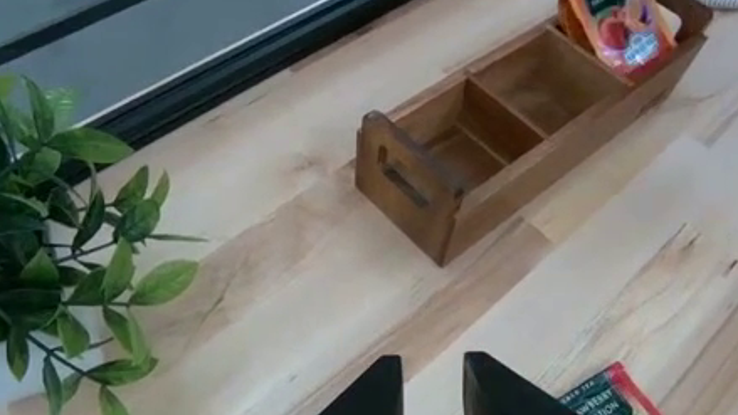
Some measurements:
To bring the wooden box seen at (x=463, y=153) over to the red strawberry packet seen at (x=609, y=400), does the robot need to move it down or up in the image?
Answer: Down.
Which lateral direction in the image, right or left, should the red strawberry packet seen at (x=609, y=400) be shifted to align with the gripper?
Answer: Left.
Would the gripper's fingertips be past the red strawberry packet seen at (x=609, y=400) after a 300 millimetres push forward?
Answer: Yes.
